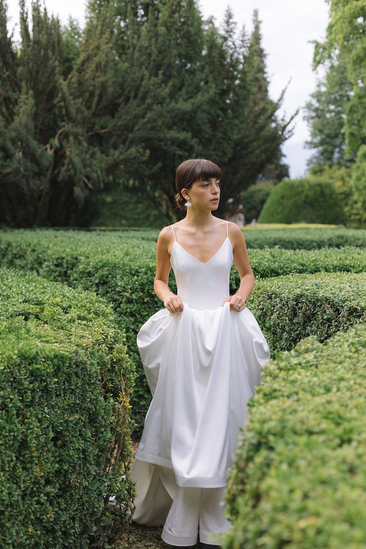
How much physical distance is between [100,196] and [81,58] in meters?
7.32

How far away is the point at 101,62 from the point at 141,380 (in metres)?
10.1

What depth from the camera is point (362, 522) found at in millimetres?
1190

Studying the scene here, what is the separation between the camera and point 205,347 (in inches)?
127

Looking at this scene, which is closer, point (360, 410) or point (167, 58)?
point (360, 410)

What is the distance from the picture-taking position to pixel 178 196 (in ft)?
12.1

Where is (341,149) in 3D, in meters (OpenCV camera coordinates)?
(13.03, -10.29, 41.78)

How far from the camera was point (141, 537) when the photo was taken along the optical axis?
11.4ft

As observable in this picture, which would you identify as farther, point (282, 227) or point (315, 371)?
point (282, 227)

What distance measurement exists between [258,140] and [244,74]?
7.54 feet

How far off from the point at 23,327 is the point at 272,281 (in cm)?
239

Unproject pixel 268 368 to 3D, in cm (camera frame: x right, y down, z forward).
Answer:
(40, 44, 238)

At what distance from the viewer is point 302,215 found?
23031 mm

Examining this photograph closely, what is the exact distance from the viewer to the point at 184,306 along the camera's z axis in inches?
134

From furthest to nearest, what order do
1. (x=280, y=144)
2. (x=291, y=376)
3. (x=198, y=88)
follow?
(x=280, y=144), (x=198, y=88), (x=291, y=376)

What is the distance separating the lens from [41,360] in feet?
8.43

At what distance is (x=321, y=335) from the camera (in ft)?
12.8

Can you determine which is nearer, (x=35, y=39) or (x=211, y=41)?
(x=35, y=39)

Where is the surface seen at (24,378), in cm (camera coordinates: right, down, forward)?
(-77, 51, 248)

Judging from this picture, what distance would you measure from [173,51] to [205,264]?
1252 centimetres

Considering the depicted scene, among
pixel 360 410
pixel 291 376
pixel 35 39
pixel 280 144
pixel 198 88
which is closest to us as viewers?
pixel 360 410

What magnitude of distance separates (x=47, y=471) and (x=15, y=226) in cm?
1460

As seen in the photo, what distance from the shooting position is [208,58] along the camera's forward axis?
16.1 meters
